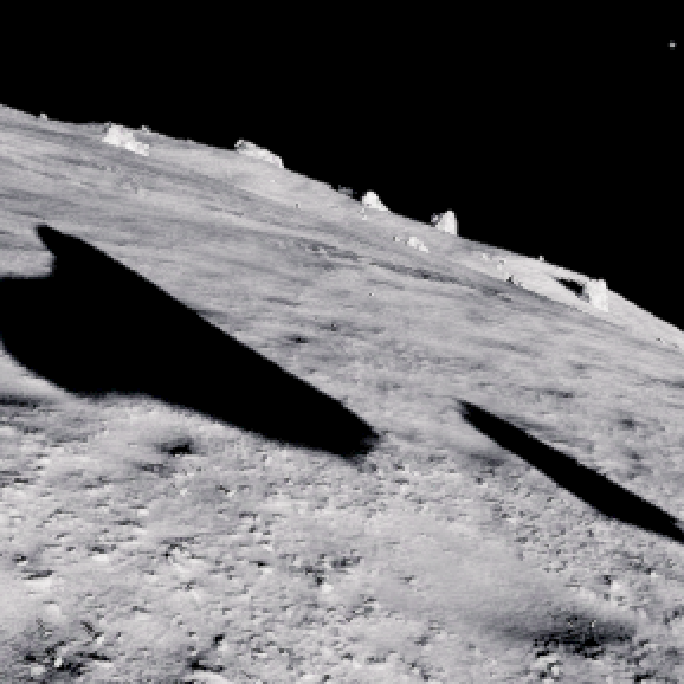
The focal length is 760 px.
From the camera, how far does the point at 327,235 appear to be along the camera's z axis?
64.5ft

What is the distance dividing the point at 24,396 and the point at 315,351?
427cm

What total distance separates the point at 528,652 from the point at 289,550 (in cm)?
144

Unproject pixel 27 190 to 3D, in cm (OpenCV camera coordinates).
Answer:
(-568, -270, 1334)

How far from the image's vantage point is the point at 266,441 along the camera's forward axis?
19.0ft

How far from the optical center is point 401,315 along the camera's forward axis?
12.7 meters

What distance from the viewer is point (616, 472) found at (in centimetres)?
808

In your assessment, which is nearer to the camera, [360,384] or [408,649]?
[408,649]

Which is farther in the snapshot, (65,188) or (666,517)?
(65,188)

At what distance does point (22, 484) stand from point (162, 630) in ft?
4.34

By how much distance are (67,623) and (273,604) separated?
1.07 m

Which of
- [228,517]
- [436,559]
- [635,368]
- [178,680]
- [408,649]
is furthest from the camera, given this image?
[635,368]

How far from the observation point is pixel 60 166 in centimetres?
1729

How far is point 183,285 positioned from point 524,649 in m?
7.08

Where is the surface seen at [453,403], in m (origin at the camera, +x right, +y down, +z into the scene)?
(1.22, 0.71, 8.56)

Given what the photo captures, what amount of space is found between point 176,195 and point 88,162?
2.65 m

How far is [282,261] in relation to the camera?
14.2 metres

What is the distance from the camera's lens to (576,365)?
1305 centimetres

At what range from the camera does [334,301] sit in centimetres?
1228

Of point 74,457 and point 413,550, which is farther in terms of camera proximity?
point 413,550

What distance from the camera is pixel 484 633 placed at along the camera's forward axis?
425 centimetres

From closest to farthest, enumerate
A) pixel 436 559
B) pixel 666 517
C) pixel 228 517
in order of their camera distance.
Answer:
pixel 228 517 → pixel 436 559 → pixel 666 517

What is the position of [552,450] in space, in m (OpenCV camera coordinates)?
(2.17, 1.16, 8.05)
